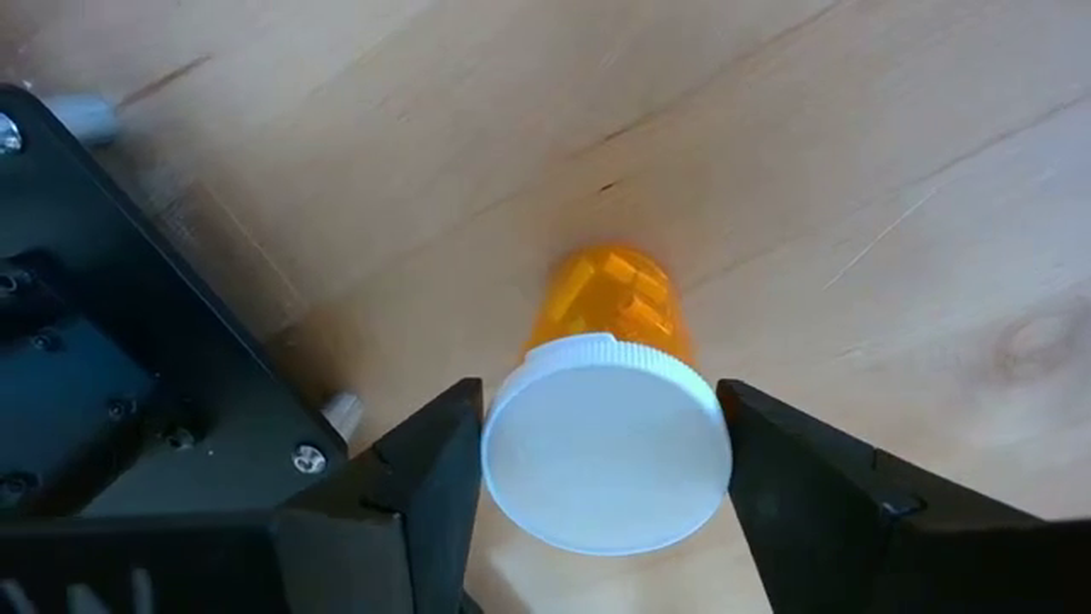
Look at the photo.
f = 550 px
Q: Can you tell whether the white cap at column 604, row 440 is broader than 8 cm?
A: No
Q: From this vantage point, how far off is the white cap at column 604, row 440?
A: About 9.5 cm
